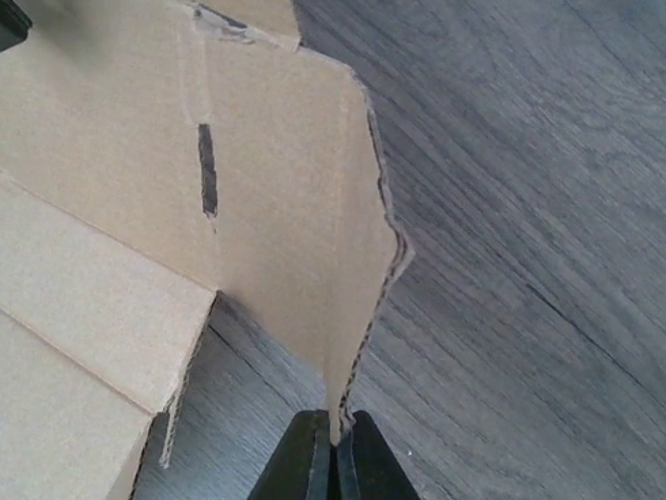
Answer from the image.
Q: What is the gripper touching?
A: the edge of a cardboard flap
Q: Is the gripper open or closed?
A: The gripper is closed, or nearly so, on a thin edge.
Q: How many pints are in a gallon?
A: eight pints
Q: is point <307, 400> behind point <227, 34> depth-wise
A: yes
Q: In this picture, how far from the camera is point <590, 215>? Use mm.
A: 279 millimeters
Q: From where this photo was taken, how far away is point <623, 322>? Use mm.
A: 270 millimeters
Q: Find the depth of the spot at <208, 169>. Use mm.
A: 150 millimeters
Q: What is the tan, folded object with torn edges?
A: It is a piece of cardboard, likely an opened box.
